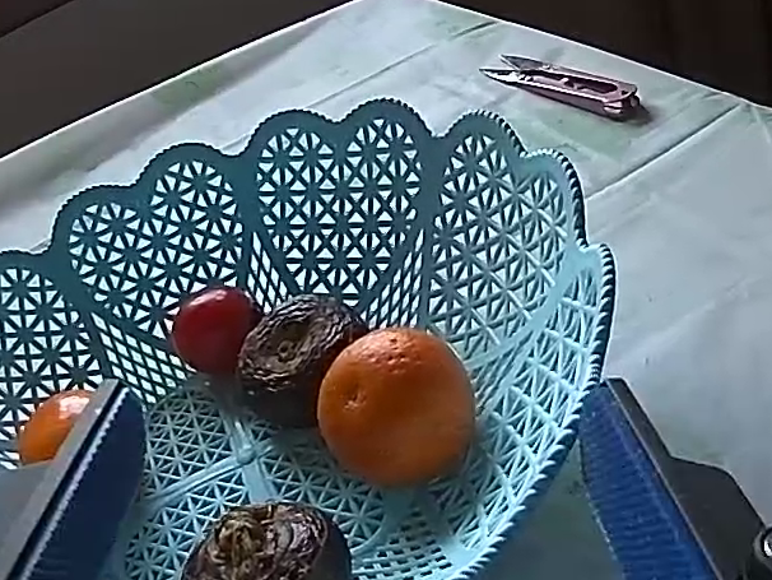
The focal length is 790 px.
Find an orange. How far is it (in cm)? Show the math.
Location: (396, 408)
Edge pixels: (396, 328), (396, 486)
Size in the image = 486 − 328 = 158 px
Real size ≈ 3.8 cm
Distance = focal length × real size / size in the image = 790 × 3.8 / 158 = 19.0 cm
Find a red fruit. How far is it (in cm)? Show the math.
Location: (219, 316)
Edge pixels: (192, 368), (231, 287)
Size in the image = √((231 − 192)² + (368 − 287)²) = 90 px
Real size ≈ 2.9 cm
Distance = focal length × real size / size in the image = 790 × 2.9 / 90 = 25.5 cm
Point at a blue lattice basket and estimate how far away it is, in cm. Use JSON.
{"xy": [460, 236], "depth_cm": 23.1}
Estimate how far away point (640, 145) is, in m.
0.289
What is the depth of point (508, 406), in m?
0.182
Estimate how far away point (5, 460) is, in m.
0.217
